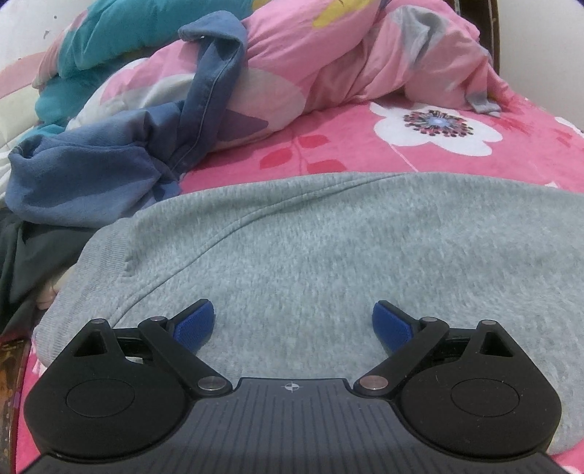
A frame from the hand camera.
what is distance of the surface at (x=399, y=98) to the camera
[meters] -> 0.491 meters
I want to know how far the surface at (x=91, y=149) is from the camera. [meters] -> 0.200 meters
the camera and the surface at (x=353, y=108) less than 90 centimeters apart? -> yes
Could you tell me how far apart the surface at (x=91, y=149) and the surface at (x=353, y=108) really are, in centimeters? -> 44.1 centimeters
